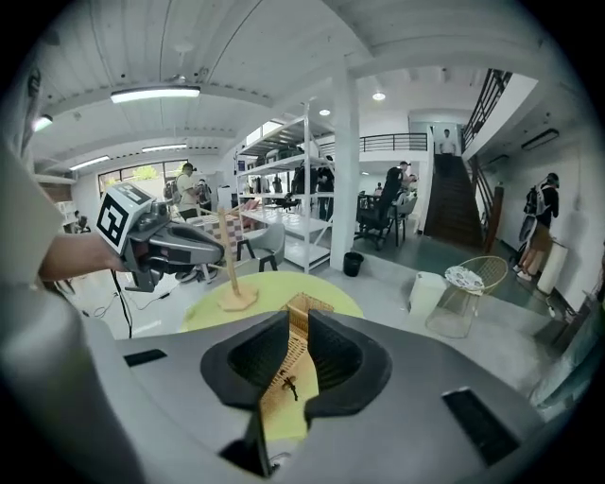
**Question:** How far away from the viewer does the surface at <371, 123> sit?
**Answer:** 16.9ft.

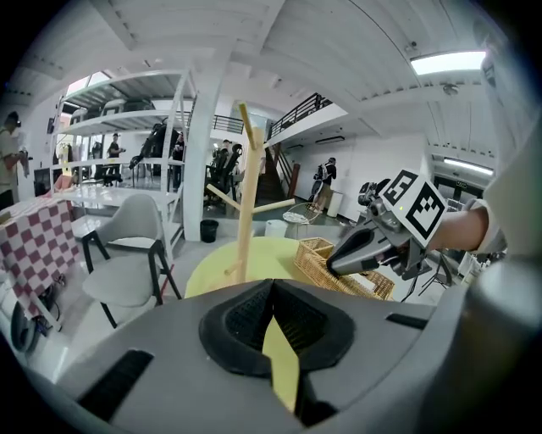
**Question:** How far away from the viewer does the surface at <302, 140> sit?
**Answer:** 15.2ft.

